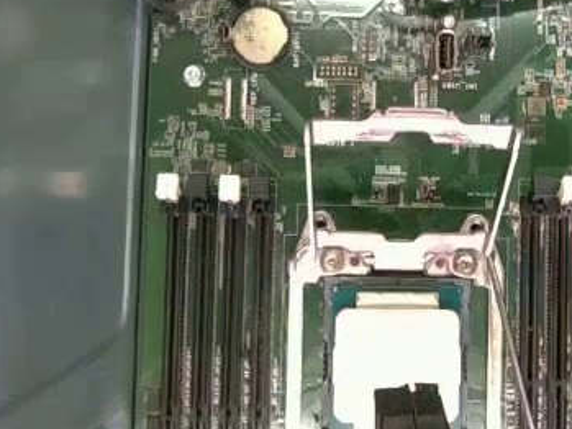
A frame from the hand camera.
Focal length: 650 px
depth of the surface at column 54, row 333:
7.2 inches.
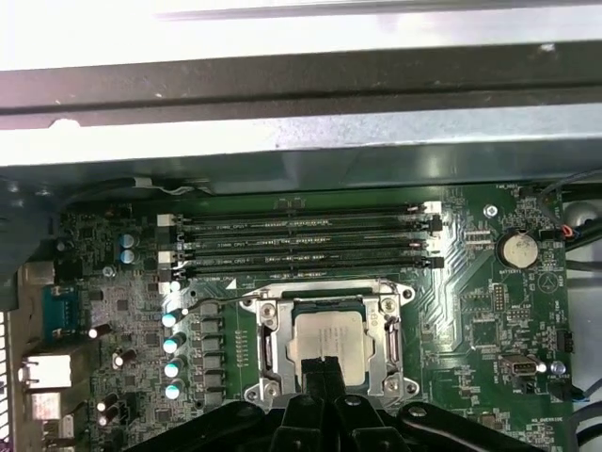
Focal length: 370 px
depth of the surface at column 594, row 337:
9.2 inches.
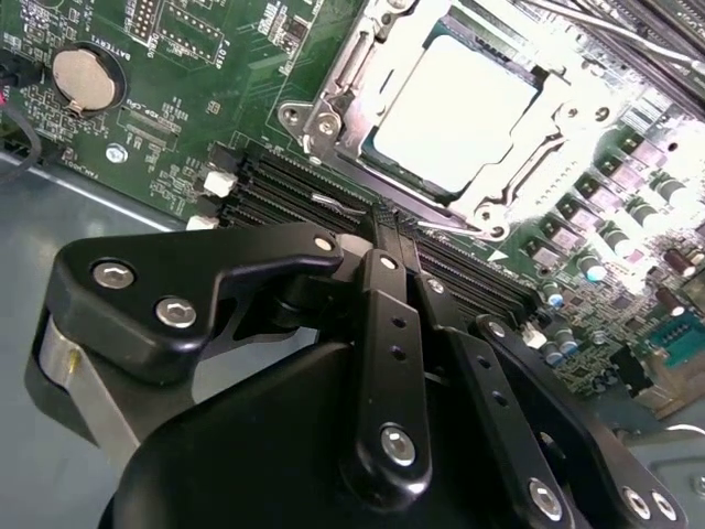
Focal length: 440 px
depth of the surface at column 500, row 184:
6.4 inches.
